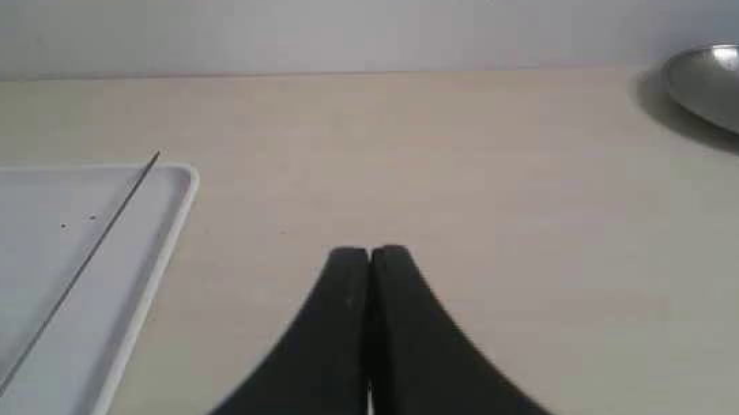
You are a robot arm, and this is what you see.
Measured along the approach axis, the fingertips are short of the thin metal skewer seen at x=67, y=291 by 255 mm.
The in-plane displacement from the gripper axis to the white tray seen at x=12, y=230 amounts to 244 mm to the left and 172 mm down.
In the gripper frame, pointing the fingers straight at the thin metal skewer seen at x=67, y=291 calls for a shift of 182 mm to the left and 179 mm down.
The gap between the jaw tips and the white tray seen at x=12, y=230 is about 436 mm.
